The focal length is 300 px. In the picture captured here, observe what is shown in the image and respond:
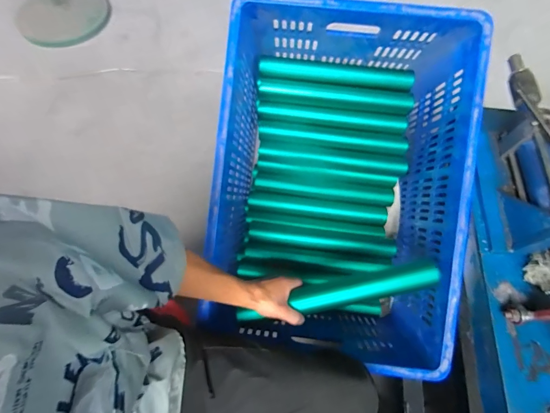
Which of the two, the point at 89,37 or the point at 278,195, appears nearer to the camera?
the point at 278,195

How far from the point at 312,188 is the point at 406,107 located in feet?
0.942

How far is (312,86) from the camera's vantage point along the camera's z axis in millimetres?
719

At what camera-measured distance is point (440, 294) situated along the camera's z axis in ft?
1.868

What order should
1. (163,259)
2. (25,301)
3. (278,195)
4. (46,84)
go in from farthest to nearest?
(46,84), (278,195), (163,259), (25,301)

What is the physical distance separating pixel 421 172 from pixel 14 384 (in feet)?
2.425

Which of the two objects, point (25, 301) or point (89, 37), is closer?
point (25, 301)

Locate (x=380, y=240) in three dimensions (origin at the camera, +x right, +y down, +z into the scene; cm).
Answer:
(26.3, 8.5, 75.6)

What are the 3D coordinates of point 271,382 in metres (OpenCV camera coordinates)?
(-0.004, 0.248, 0.428)

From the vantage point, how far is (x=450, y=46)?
61.0 centimetres

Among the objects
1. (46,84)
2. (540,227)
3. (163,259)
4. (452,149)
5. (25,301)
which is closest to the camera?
(25,301)

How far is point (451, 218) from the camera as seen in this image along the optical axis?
0.563 m

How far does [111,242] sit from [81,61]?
145.8 centimetres

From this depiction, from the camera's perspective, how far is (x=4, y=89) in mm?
1331

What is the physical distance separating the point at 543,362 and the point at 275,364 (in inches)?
14.72

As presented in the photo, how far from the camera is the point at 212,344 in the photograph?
0.482 meters

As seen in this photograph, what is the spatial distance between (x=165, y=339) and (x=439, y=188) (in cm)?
56.5

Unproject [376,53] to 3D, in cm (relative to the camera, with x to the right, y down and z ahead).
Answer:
(22.2, -33.3, 66.3)

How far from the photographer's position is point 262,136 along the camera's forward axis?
0.756 meters

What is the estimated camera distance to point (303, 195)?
2.584ft

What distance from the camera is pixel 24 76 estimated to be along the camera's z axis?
53.60 inches

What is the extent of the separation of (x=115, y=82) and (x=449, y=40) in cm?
127.4
